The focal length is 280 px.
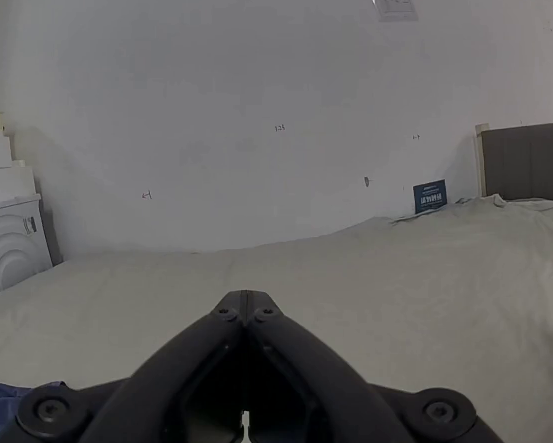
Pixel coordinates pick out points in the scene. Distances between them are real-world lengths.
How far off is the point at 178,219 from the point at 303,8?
111.3 cm

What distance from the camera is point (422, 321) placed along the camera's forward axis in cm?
47.9

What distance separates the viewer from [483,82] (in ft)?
3.545

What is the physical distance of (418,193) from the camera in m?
1.201

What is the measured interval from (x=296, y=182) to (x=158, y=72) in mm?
794

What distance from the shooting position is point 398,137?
1.148m

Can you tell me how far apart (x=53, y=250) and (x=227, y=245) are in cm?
102.7

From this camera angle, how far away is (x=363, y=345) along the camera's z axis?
461 mm

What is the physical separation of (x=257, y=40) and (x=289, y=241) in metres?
0.867

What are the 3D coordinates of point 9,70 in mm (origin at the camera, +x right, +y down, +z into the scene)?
(-1636, -847, 1022)

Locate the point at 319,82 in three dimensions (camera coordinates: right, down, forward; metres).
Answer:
(0.191, -0.577, 1.095)

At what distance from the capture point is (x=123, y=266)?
3.335 feet

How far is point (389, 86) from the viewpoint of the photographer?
1.097m

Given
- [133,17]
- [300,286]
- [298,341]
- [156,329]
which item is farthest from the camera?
[133,17]

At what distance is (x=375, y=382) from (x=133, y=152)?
124.2 centimetres

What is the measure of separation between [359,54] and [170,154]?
37.53 inches

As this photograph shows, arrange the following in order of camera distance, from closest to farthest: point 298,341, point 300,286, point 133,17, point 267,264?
1. point 298,341
2. point 300,286
3. point 267,264
4. point 133,17

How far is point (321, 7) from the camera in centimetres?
101.2

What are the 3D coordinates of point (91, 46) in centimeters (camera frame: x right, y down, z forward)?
(-93.2, -85.0, 102.5)

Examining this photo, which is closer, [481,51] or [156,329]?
[156,329]

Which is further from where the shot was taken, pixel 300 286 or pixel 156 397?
pixel 300 286

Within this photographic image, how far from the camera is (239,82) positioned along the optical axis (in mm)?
1092
